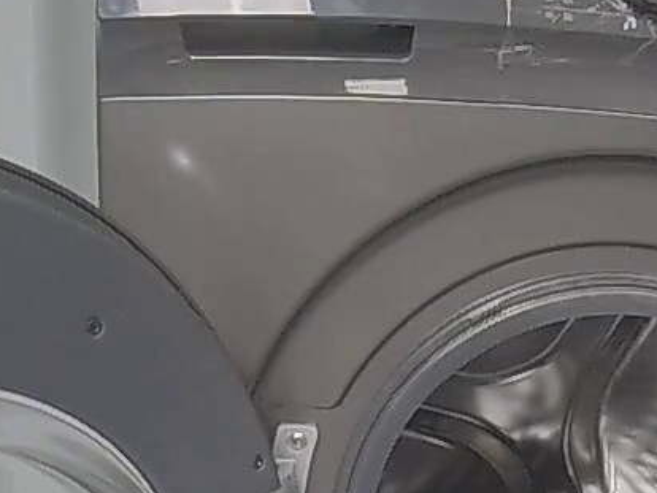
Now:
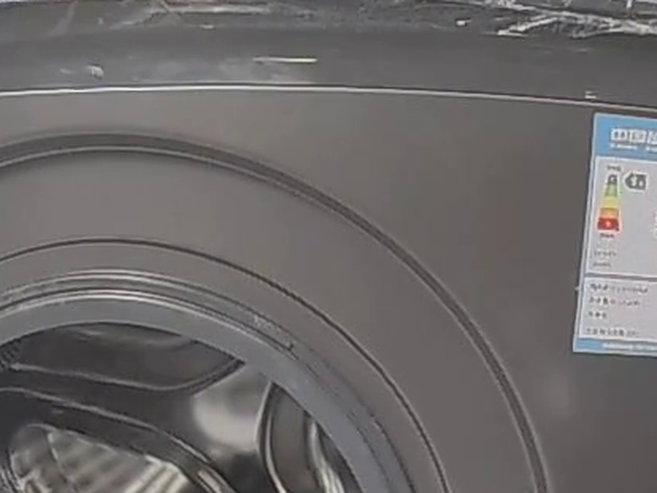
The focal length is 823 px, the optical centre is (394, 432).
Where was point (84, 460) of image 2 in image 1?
hidden
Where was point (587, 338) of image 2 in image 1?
out of view
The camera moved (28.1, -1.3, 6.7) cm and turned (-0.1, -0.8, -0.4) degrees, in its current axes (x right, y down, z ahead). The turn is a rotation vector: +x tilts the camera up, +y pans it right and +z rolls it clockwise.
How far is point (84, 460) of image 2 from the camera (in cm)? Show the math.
In image 1: hidden, so can't triangulate
Depth ≈ 75.2 cm
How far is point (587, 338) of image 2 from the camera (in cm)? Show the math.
In image 1: out of view, so can't triangulate
Depth ≈ 38.4 cm
